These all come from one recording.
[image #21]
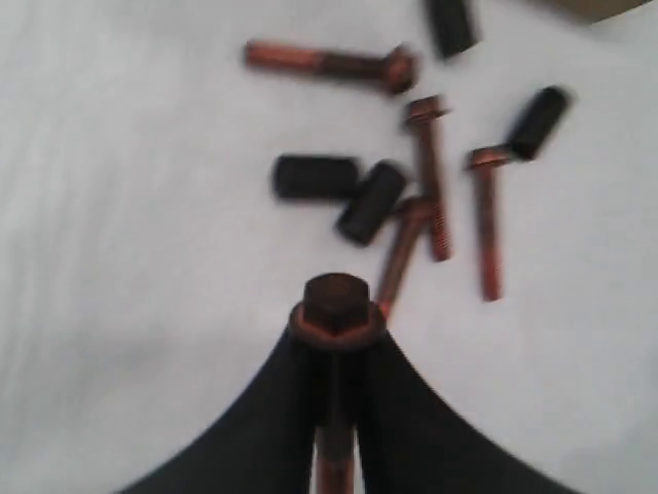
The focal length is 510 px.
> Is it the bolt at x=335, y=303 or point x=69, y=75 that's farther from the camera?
point x=69, y=75
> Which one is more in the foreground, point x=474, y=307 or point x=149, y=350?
point x=149, y=350
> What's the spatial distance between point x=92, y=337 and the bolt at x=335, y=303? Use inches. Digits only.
4.6
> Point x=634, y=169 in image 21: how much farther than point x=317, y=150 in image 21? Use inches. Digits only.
2.4
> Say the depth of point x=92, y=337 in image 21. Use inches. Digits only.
6.9
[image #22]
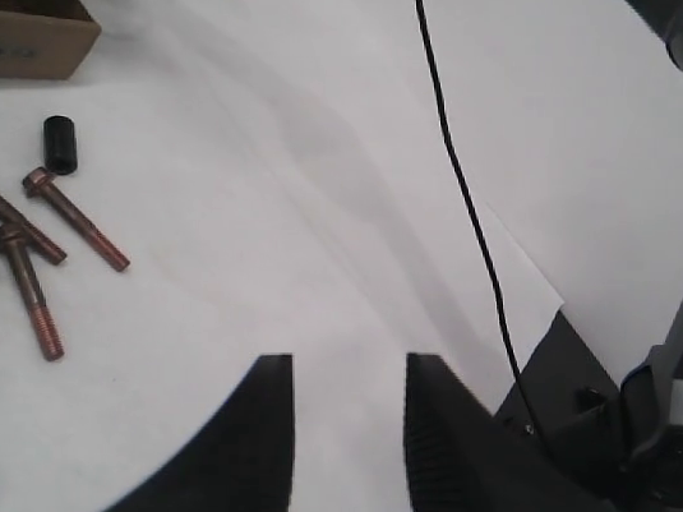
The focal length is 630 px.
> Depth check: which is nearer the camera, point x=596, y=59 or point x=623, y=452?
point x=623, y=452
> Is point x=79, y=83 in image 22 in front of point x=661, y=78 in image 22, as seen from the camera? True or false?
true
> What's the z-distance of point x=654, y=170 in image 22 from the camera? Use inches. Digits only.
27.6
